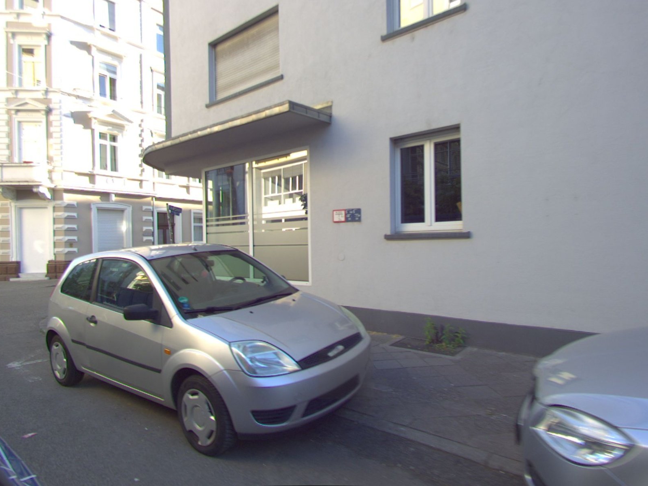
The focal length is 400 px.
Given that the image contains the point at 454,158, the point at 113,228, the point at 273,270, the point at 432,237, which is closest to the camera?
the point at 273,270

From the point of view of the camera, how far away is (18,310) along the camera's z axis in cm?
966

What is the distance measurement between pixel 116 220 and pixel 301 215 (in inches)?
674

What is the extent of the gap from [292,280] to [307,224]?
114 inches

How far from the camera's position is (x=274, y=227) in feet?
25.0

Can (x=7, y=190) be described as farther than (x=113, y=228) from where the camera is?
No

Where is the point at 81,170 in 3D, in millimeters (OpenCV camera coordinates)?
(-11649, -3383, 19243)

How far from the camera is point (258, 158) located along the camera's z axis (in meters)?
7.75

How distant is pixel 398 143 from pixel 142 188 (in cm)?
1905

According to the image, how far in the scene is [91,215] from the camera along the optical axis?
19.5 meters

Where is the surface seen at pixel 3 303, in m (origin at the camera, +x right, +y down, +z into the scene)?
(-8.65, 1.58, 10.75)

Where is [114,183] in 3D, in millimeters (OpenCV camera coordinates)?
(-10685, -2951, 20460)

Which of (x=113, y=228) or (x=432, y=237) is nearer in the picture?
(x=432, y=237)

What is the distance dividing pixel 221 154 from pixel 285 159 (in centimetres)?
140

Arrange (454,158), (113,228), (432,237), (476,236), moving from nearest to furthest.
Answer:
(476,236) < (432,237) < (454,158) < (113,228)

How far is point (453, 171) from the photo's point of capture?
8582mm

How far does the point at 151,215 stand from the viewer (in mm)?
22131

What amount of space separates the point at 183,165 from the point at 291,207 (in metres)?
3.40

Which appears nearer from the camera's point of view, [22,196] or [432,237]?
[432,237]

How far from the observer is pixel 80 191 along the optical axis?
19176 mm

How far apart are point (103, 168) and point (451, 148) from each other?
744 inches

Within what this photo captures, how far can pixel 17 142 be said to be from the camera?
18.4m

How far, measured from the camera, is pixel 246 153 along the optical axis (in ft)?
26.2
